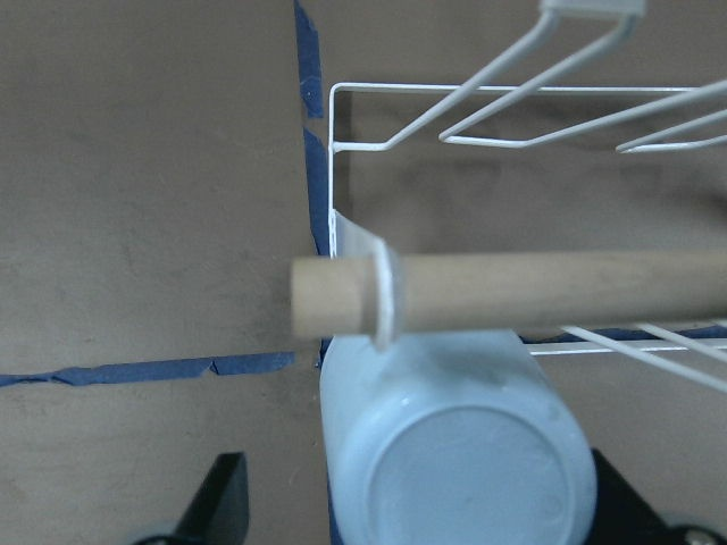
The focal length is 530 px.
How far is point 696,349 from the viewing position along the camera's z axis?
28.1 centimetres

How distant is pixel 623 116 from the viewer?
10.14 inches

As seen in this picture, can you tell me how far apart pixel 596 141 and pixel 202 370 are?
227 millimetres

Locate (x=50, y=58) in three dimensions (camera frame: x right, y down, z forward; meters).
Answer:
(-0.144, -0.095, 0.234)

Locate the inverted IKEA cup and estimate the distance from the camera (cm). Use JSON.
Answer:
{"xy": [461, 453], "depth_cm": 10.3}

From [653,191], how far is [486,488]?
21.9cm

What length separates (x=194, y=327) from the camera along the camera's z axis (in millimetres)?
259

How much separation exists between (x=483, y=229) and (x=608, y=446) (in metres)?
0.141

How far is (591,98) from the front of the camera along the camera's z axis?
0.839ft

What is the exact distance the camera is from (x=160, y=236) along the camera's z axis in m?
0.251

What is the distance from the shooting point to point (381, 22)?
0.798 feet

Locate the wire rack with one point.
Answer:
(331, 170)

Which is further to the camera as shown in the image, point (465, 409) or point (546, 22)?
point (546, 22)

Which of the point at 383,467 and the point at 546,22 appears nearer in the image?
the point at 383,467

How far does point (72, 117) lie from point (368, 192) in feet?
0.459

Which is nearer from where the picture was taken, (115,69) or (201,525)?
(201,525)

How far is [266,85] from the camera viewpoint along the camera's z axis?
24.4 centimetres

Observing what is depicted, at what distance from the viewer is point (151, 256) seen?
25.2cm

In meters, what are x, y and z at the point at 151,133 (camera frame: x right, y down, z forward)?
(-0.101, -0.063, 0.243)
